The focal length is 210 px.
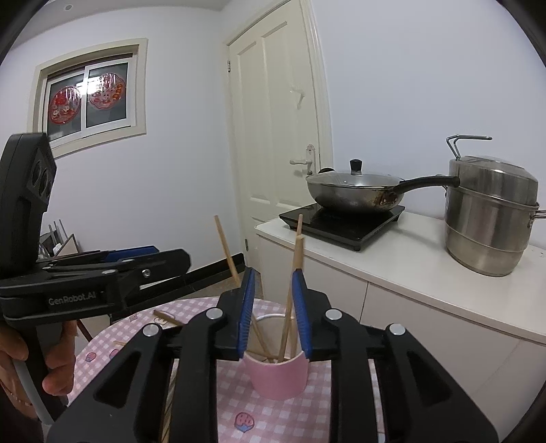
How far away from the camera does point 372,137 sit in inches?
29.29

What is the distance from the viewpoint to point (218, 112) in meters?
1.506

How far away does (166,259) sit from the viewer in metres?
0.127

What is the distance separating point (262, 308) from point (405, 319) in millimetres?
293

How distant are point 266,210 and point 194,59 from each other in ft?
4.574

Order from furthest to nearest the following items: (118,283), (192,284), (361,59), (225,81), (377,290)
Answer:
(192,284) > (225,81) > (361,59) > (377,290) > (118,283)

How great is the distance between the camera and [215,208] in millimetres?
1698

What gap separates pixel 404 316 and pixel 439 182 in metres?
0.269

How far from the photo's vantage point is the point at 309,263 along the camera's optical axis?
0.505 m

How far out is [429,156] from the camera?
1.894 feet

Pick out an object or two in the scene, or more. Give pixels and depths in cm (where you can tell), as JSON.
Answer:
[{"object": "steel steamer pot", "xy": [491, 218]}, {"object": "lidded wok", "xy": [355, 190], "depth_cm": 48.7}, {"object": "chopsticks", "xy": [298, 257]}]

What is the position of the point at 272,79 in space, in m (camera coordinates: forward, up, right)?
(1.066, 0.864, 0.002)

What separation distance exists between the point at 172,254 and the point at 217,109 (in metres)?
1.695

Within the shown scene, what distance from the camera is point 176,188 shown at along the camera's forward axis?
147.2 centimetres

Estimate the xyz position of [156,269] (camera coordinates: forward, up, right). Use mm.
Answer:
(117, -30, -73)

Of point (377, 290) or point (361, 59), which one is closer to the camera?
point (377, 290)

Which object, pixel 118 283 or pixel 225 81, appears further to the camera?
pixel 225 81

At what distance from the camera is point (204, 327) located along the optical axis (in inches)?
2.68
